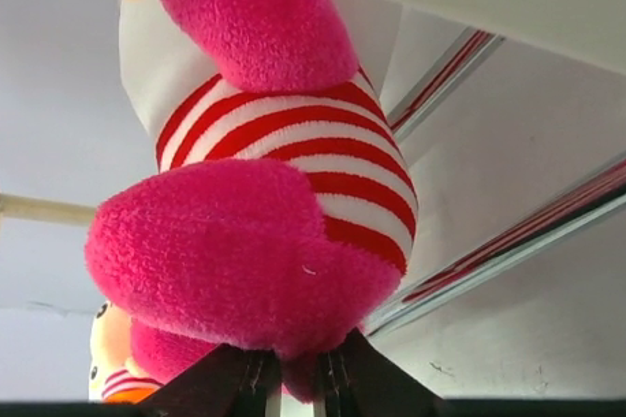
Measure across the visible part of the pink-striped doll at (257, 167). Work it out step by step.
True size ≈ 6.9 cm
Edges: (154, 153), (413, 190)
Size in pixels = √((413 - 154)² + (190 - 153)²) = 262 px
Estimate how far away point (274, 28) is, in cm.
11.7
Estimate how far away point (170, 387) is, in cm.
8.6
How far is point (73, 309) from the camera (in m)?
1.035
